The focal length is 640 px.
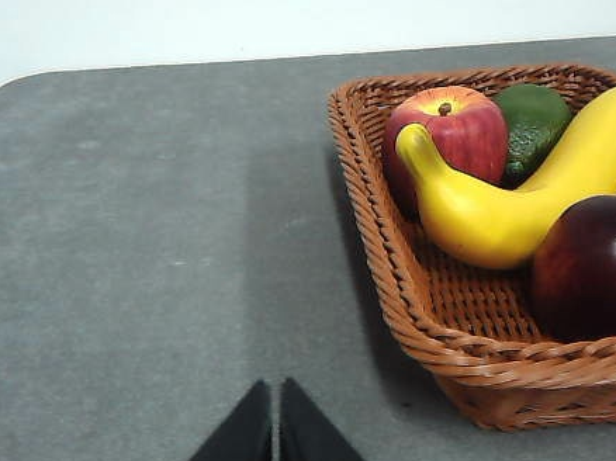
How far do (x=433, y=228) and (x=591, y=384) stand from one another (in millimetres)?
112

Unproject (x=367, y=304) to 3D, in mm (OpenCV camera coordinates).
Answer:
(31, 39, 337)

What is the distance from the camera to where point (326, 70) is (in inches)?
26.48

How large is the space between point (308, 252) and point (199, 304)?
7.6cm

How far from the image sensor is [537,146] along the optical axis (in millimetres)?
383

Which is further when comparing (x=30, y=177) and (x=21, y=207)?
(x=30, y=177)

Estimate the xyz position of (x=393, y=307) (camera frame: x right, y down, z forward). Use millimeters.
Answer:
(32, 29, 239)

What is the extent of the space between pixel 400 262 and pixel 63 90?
51.5 centimetres

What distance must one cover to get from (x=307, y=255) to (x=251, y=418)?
27.6 cm

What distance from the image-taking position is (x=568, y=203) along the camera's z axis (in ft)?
1.057

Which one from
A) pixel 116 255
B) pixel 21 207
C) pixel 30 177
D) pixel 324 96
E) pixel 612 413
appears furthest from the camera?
pixel 324 96

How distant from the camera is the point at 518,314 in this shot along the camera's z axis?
31.4 centimetres

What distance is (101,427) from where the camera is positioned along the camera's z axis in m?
0.269

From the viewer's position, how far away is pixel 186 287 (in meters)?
0.354

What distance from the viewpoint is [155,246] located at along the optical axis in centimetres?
39.1

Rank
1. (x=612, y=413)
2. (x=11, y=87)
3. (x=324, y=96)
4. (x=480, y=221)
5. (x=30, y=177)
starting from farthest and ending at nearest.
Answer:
1. (x=11, y=87)
2. (x=324, y=96)
3. (x=30, y=177)
4. (x=480, y=221)
5. (x=612, y=413)

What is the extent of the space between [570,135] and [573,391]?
18.2 cm

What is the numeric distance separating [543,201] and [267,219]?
17.0 centimetres

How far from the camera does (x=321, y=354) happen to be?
30.5 cm

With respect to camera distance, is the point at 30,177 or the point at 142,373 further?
the point at 30,177

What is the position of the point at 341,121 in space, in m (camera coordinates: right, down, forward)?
(0.020, -0.066, 0.391)

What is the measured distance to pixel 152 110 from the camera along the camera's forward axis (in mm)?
594

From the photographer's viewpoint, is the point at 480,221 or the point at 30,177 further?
the point at 30,177
